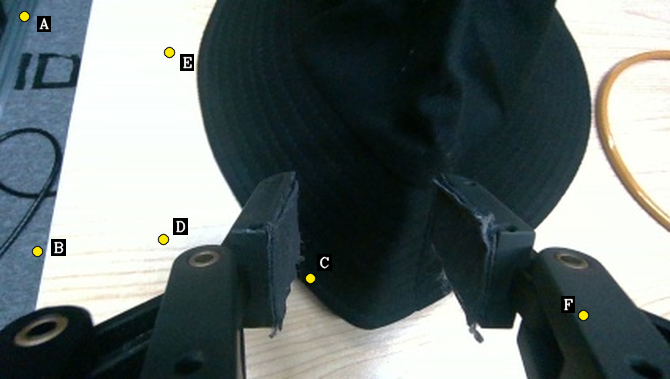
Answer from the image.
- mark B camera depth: 0.741 metres.
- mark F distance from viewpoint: 0.056 metres.
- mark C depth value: 0.161 metres.
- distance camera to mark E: 0.216 metres.
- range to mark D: 0.172 metres.
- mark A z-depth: 0.944 metres.
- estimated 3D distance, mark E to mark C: 0.168 metres.
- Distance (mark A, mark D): 1.202 metres.
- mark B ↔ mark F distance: 0.979 metres.
